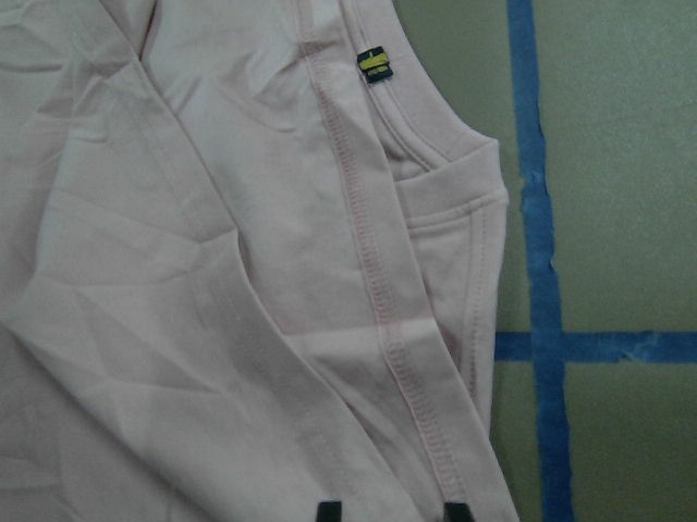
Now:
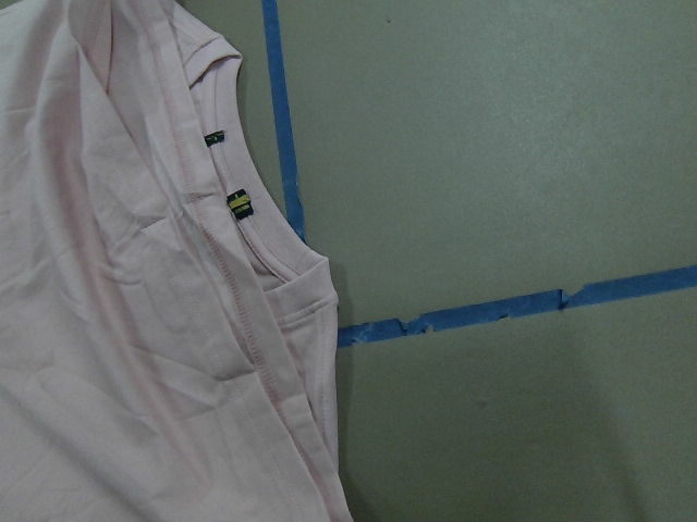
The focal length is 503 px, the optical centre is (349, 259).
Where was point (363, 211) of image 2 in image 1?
[650, 155]
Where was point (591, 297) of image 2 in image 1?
out of view
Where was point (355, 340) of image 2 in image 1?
[627, 356]
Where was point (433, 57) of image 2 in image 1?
out of view
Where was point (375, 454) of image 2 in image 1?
out of view
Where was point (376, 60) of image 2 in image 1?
out of view
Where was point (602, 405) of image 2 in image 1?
out of view
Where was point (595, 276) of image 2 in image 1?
out of view
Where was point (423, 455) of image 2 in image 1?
out of view
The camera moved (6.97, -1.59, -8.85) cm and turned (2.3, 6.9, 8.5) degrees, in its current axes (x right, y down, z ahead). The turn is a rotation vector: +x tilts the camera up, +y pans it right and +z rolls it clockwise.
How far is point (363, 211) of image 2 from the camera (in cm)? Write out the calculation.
In image 1: (650, 155)
Lens distortion: small
Without the rotation = (650, 155) rotated by (-2.3, -6.9, -8.5) degrees = (555, 145)
Parallax in x = 555 − 363 = 192 px
Pixels from centre = 555 − 349 = 206 px
Depth = (focal length × move right − pixels from centre × move ahead) ÷ parallax = (503 × 6.97 − 206 × (-8.85)) ÷ 192 = (3505.91 − (-1823.1)) ÷ 192 = 5329.01 ÷ 192 = 27.8 cm
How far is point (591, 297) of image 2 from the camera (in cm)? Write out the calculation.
In image 1: out of view, so can't triangulate
Estimated depth ≈ 23.9 cm
